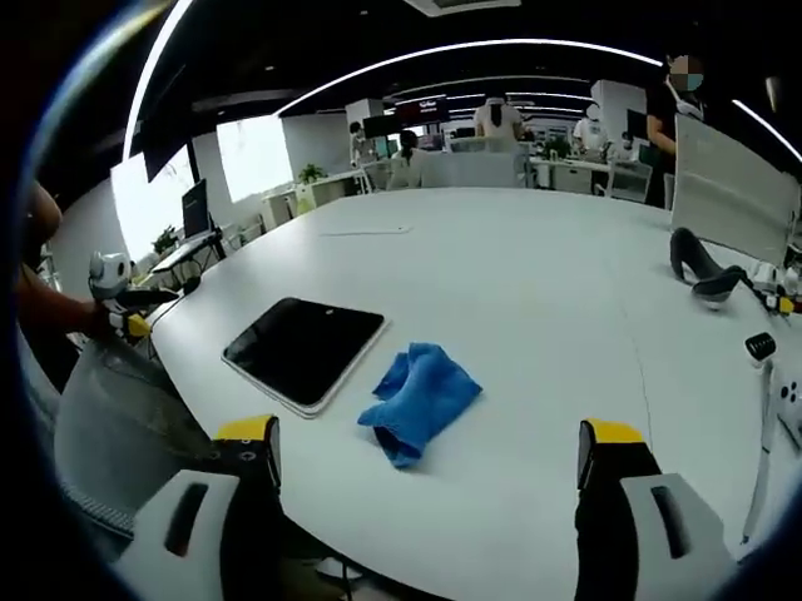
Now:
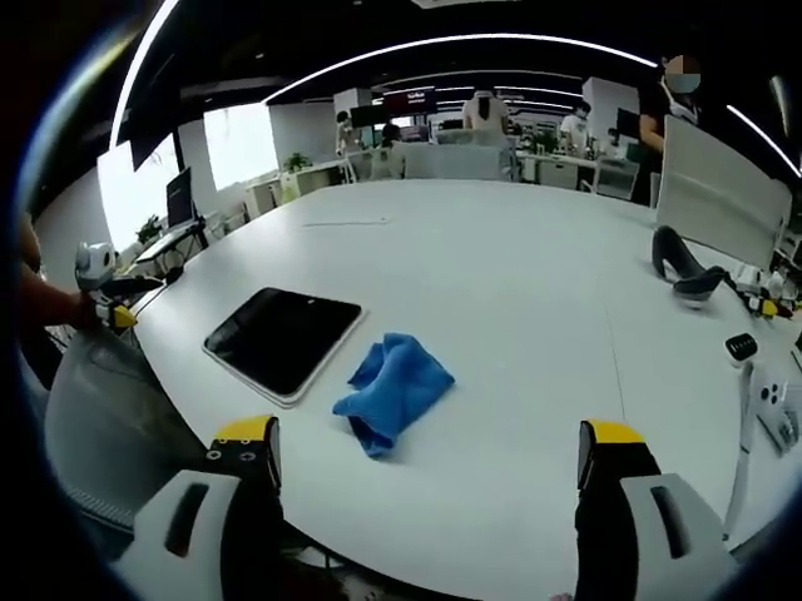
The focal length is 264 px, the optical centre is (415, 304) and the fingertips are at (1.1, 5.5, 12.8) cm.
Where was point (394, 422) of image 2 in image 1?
[421, 432]
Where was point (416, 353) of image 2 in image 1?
[442, 363]
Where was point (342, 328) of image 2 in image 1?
[365, 338]
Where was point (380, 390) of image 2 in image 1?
[407, 399]
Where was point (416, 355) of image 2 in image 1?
[442, 364]
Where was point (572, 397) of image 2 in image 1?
[596, 404]
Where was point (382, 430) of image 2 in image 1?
[410, 440]
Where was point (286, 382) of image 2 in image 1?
[308, 392]
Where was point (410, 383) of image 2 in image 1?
[437, 393]
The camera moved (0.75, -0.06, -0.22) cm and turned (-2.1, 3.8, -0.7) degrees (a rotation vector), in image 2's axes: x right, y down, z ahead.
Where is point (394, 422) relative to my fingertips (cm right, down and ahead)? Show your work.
Same point in image 1: (421, 432)
Lens distortion: small
Corrected for the turn = (421, 432) rotated by (2.1, -3.8, 0.7) degrees = (402, 420)
Disparity in x = 402 − 394 = 8 px, too small to triangulate
Depth ≈ 18.8 cm
Right of the camera ≈ -1.7 cm
Down from the camera ≈ 9.1 cm
From the fingertips = (right, down, depth) − fingertips = (-1.7, 9.1, 18.8) − (1.1, 5.5, 12.8) = (-2.8, 3.6, 6.0) cm
Between the fingers? no
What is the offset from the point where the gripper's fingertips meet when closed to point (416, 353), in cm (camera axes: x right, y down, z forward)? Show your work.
Same point in image 1: (442, 363)
Lens distortion: small
Corrected for the turn = (442, 363) rotated by (2.1, -3.8, 0.7) degrees = (424, 353)
Disparity in x = 424 − 416 = 8 px, too small to triangulate
Depth ≈ 24.3 cm
Right of the camera = (x − centre x) × depth / focal length = (416 − 415) × 24.3 / 264 = 0.1 cm
Down from the camera = (y − centre y) × depth / focal length = (353 − 304) × 24.3 / 264 = 4.5 cm
From the fingertips = (right, down, depth) − fingertips = (0.1, 4.5, 24.3) − (1.1, 5.5, 12.8) = (-1.0, -1.0, 11.5) cm
Between the fingers? no
